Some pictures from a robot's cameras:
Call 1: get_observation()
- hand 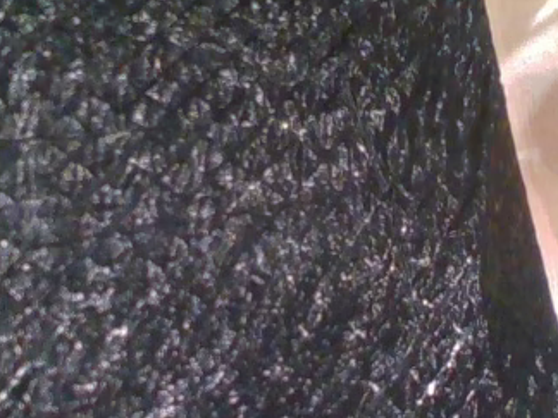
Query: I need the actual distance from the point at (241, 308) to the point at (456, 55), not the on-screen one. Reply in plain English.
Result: Straight line: 0.101 meters.
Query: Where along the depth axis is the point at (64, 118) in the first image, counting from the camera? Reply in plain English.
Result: Somewhere near 0.233 meters.
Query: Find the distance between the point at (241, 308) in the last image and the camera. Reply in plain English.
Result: 0.222 meters from the camera.
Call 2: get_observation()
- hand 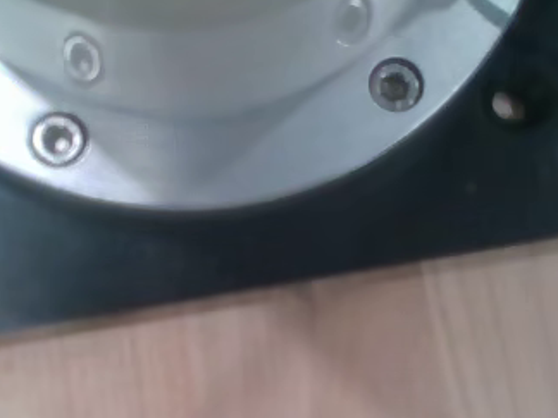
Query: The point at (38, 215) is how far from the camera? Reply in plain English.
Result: Looks like 0.175 meters.
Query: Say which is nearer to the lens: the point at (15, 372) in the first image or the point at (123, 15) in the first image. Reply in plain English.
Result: the point at (15, 372) in the first image
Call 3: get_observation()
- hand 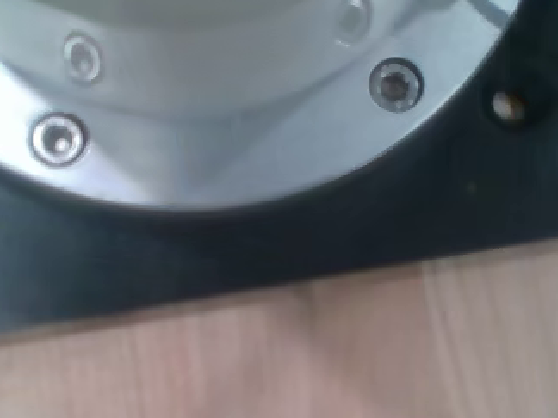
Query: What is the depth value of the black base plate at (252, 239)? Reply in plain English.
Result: The depth is 0.176 meters.
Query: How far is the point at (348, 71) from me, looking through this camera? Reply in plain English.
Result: Roughly 0.170 meters.
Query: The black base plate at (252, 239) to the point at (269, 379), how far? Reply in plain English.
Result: About 0.024 meters, straight-line.
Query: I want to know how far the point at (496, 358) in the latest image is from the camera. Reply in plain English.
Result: 0.179 meters or so.
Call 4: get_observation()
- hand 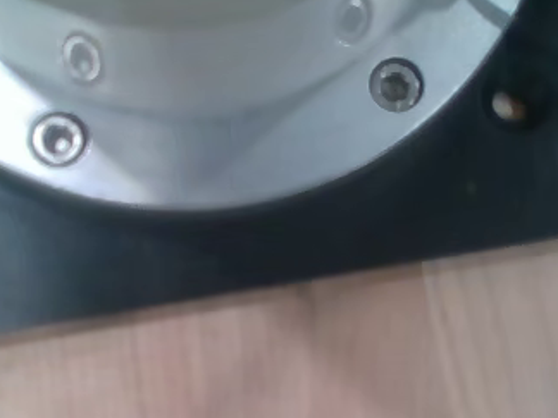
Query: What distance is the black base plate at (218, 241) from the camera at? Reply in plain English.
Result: Maybe 0.176 meters.
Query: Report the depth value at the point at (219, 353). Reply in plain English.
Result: I'd say 0.177 meters.
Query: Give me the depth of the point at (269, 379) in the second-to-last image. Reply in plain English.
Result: Maybe 0.177 meters.
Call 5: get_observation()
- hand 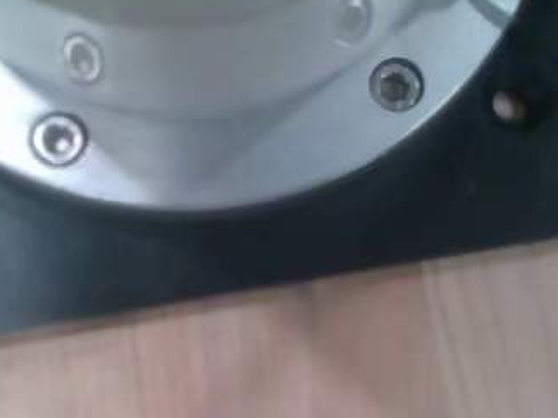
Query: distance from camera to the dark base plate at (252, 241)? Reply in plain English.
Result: 0.176 meters.
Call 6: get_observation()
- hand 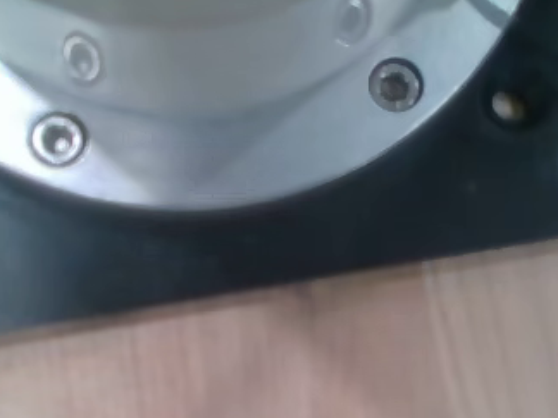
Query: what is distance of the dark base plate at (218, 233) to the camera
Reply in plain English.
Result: 0.176 meters or so.
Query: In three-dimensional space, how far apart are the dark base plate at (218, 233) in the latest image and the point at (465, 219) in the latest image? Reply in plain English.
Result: I'd say 0.042 meters.
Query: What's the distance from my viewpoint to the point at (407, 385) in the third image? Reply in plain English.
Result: Somewhere near 0.177 meters.
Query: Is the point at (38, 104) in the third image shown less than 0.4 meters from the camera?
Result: yes
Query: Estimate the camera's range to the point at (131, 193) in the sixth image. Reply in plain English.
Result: 0.166 meters, roughly.
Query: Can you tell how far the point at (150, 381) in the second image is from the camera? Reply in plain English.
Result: I'd estimate 0.176 meters.
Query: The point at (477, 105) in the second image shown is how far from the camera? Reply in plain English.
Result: I'd estimate 0.181 meters.
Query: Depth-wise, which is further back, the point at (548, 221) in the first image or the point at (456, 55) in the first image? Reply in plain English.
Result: The point at (548, 221) in the first image, by depth.
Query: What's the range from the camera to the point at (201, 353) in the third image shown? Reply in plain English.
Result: The depth is 0.177 meters.
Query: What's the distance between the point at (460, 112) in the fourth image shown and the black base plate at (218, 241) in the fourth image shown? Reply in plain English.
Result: I get 0.047 meters.
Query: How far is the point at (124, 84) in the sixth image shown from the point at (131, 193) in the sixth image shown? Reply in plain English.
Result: Straight line: 0.017 meters.
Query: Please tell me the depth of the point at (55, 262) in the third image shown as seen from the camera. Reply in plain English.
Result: 0.174 meters.
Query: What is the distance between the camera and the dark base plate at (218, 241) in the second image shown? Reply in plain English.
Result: About 0.176 meters.
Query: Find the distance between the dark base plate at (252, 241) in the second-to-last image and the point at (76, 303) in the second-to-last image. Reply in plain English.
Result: ~0.031 meters
